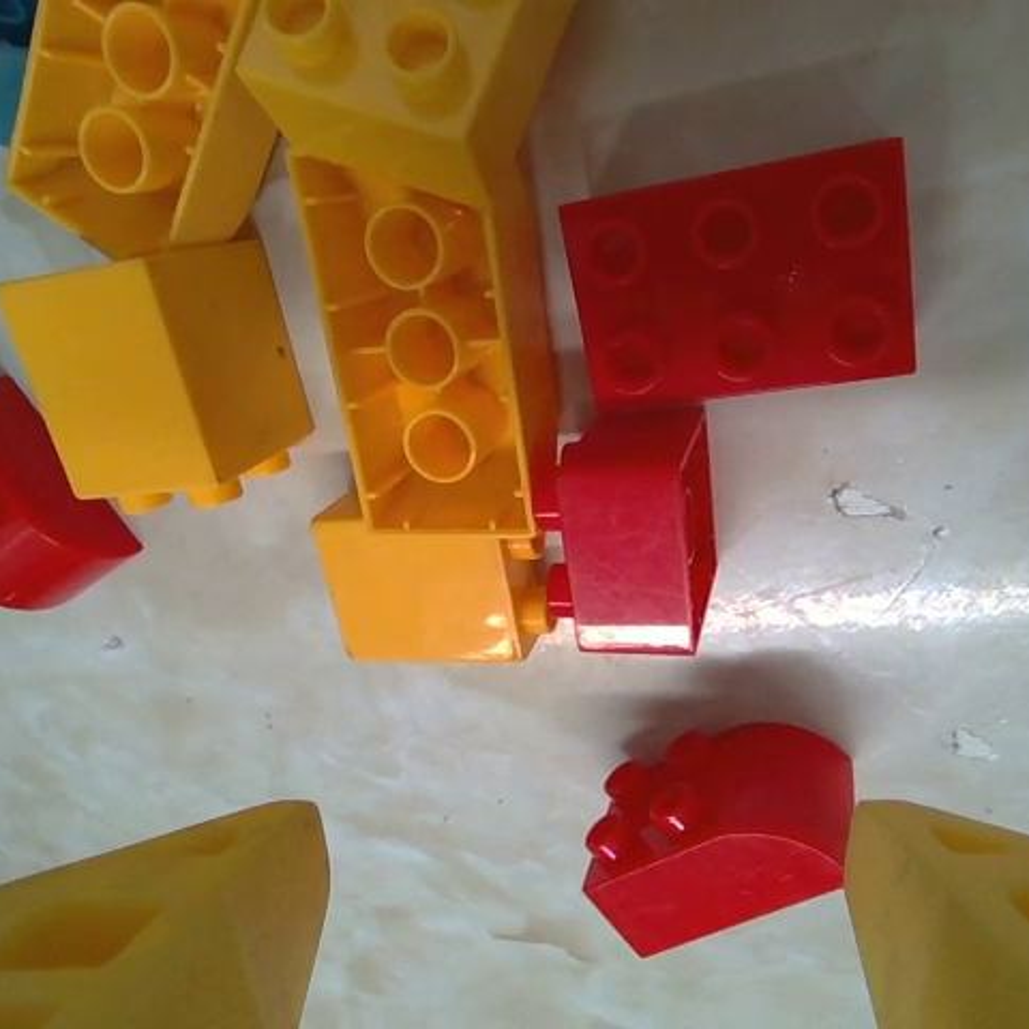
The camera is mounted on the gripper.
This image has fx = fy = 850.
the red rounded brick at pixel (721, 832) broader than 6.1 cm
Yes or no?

No

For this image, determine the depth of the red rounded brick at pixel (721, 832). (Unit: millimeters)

146 mm

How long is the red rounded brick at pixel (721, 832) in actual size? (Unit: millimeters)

54 mm

